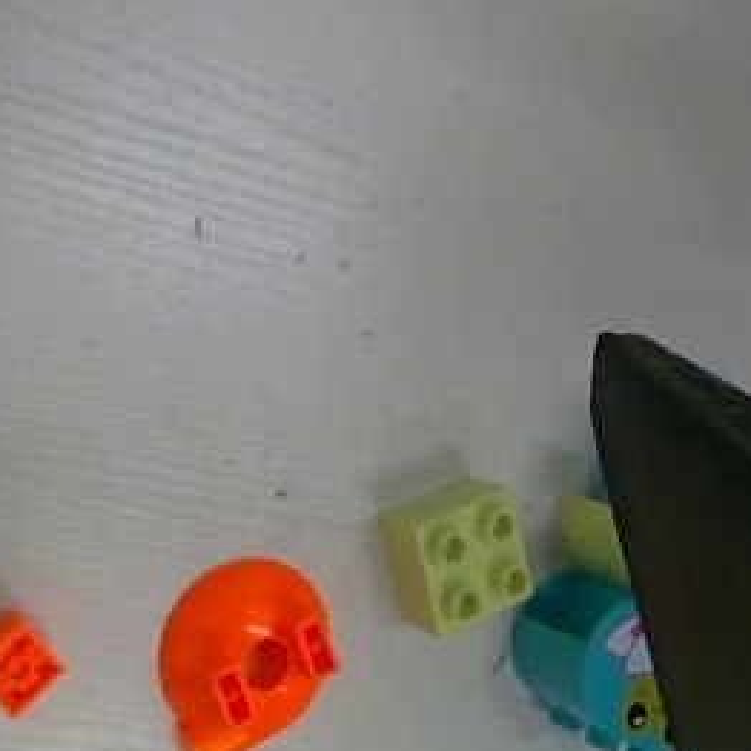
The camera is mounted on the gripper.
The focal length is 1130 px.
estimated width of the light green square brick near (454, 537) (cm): 3.5
